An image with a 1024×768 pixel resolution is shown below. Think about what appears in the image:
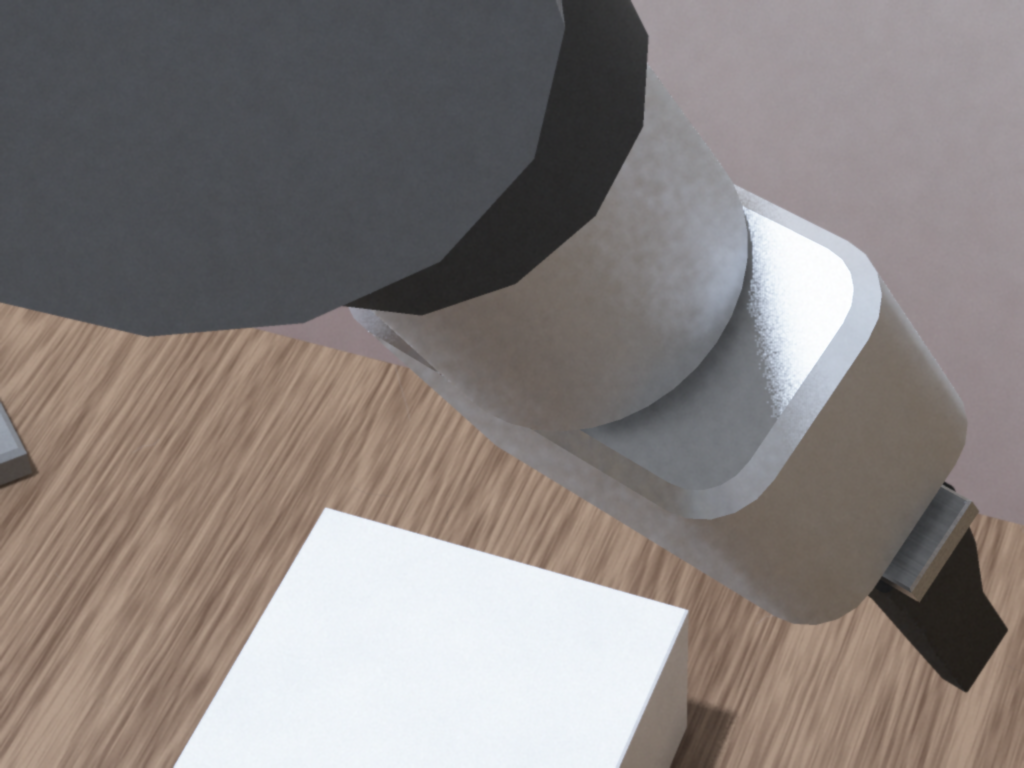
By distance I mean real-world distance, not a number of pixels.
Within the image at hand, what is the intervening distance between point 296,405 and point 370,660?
17.2 cm

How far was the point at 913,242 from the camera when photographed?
105.6 centimetres

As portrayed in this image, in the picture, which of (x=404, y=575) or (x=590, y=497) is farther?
(x=404, y=575)

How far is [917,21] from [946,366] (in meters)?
0.18

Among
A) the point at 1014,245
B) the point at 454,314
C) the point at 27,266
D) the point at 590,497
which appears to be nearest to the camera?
the point at 27,266

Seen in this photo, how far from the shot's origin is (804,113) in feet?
3.38

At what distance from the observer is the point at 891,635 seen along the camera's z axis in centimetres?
80.2

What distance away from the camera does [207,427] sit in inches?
34.49

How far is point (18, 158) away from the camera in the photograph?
0.872 ft

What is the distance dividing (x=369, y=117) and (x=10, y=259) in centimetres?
4.4

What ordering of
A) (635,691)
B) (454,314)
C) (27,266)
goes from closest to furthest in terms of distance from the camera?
1. (27,266)
2. (454,314)
3. (635,691)

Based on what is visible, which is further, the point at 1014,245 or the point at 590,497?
the point at 1014,245

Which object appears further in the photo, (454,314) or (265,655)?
(265,655)

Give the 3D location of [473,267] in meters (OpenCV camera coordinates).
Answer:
(-0.005, -0.015, 0.325)

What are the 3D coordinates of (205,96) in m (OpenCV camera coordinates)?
(-0.032, -0.030, 0.262)

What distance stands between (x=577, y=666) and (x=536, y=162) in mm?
424

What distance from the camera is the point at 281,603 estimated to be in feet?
2.44

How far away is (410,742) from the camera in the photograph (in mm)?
709

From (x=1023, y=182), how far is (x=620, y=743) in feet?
1.30

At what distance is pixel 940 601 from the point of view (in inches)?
17.64

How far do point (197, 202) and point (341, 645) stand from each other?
1.547 feet

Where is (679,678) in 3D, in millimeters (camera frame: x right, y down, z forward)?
(50, 87, 750)

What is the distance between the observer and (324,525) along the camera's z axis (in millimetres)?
765
